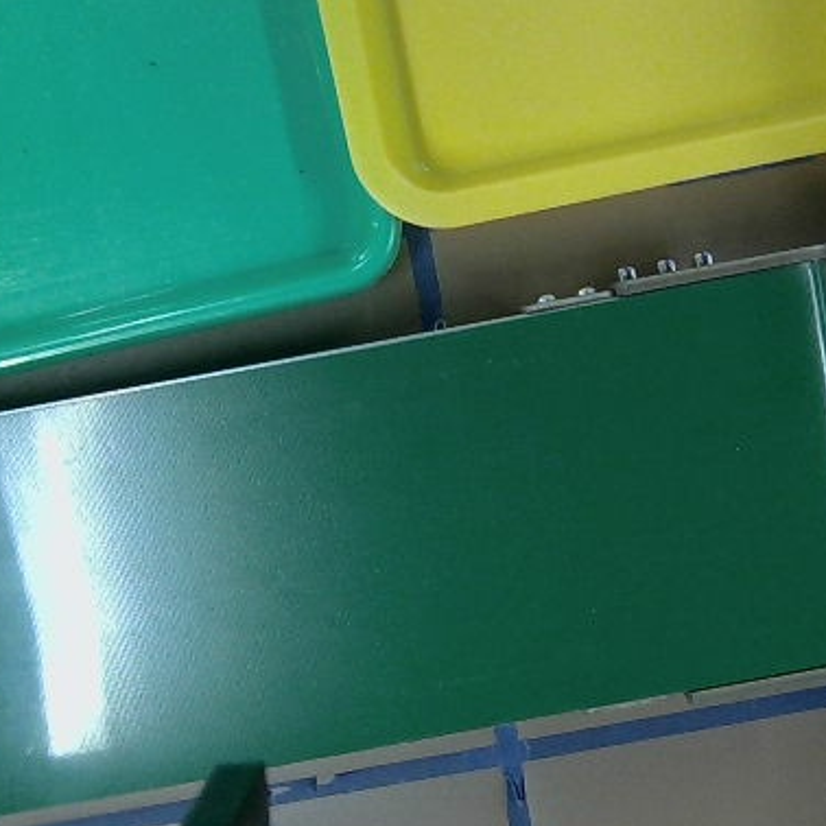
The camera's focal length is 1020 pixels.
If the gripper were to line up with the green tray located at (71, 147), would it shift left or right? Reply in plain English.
It's left for the green tray located at (71, 147).

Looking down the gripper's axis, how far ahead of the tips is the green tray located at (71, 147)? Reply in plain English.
28.0 cm in the pointing direction.

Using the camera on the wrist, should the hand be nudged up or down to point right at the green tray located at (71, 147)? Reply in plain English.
In the picture, up.

